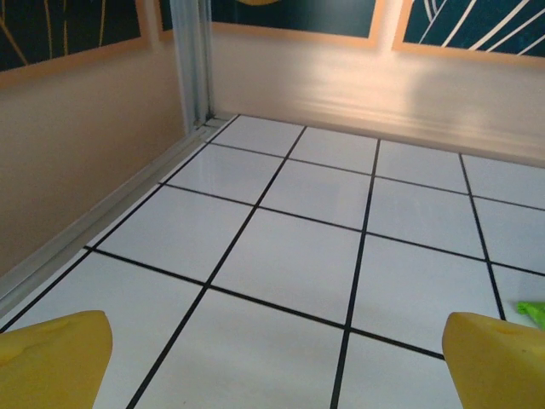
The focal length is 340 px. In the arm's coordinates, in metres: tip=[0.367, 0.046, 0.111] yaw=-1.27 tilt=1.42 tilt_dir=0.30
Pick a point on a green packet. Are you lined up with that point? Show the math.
Green packet: at (534, 310)
Spot straight below the gripper: below the picture
Error right in the picture ≈ 0.178 m
Error up in the picture ≈ 0.086 m
Picture right, in the arm's axes = (cos(yaw), sin(yaw)) = (cos(-1.27), sin(-1.27)) = (0.296, -0.955)
Picture up, in the arm's axes = (-sin(yaw), cos(yaw)) = (0.955, 0.296)
Move = error right · picture right + error up · picture up = 0.178 · (0.296, -0.955) + 0.086 · (0.955, 0.296) = (0.135, -0.145) m
New position = tip + move = (0.367, 0.046) + (0.135, -0.145) = (0.502, -0.099) m
Distance to move = √(0.135² + (-0.145)²) = 0.198 m
Lined up (within 0.02 m)? 0.198 ≥ 0.02, so no
